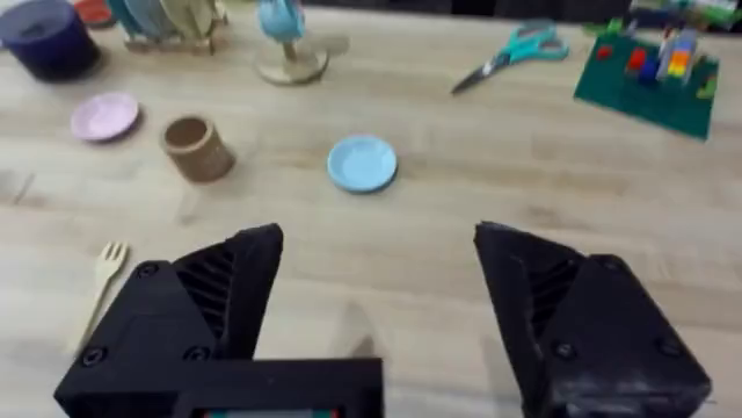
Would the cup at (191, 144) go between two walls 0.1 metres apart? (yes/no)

yes

